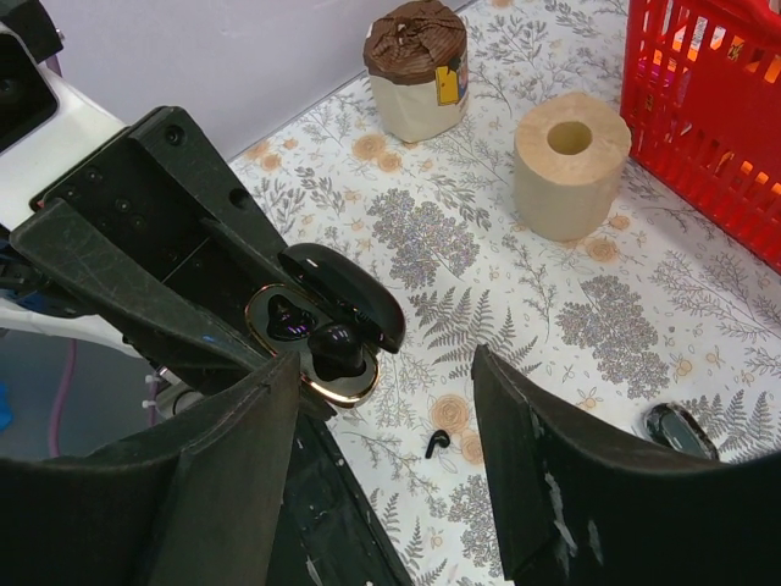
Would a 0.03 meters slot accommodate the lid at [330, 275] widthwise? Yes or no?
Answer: Yes
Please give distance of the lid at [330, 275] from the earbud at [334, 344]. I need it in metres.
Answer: 0.023
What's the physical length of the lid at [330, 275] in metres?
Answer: 0.048
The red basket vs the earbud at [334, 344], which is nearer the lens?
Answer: earbud
